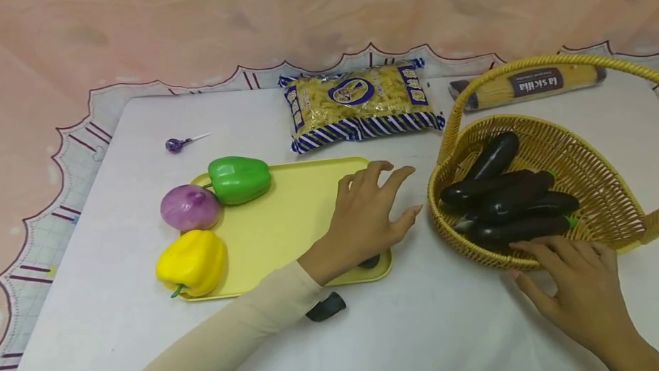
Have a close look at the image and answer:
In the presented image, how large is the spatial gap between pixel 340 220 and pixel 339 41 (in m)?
0.359

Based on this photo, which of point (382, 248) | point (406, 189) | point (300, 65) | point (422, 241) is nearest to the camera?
point (382, 248)

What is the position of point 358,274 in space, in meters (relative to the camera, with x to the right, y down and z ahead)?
(0.040, 0.137, 0.480)

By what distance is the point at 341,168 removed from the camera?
559mm

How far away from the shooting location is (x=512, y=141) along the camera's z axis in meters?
0.494

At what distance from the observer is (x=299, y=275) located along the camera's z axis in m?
0.369

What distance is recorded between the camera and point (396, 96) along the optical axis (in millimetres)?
560

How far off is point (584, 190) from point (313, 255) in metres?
0.405

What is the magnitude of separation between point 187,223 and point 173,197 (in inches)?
1.74

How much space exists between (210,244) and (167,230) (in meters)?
0.124

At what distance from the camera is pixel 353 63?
61.1 centimetres

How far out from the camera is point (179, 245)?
1.519 ft

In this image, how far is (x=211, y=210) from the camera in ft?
1.678

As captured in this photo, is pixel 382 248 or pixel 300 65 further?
pixel 300 65

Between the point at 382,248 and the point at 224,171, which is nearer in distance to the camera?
the point at 382,248

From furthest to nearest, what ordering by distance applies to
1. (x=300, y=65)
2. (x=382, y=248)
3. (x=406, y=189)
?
(x=300, y=65)
(x=406, y=189)
(x=382, y=248)

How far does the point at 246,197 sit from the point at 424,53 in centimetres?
42.8

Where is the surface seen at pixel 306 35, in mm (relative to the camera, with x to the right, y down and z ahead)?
(-38, -274, 550)

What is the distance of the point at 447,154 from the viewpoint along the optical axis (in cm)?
45.0

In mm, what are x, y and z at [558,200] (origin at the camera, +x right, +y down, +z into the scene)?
(318, 23, 454)

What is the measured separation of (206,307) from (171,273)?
0.267 feet

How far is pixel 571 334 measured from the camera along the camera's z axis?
0.345 m
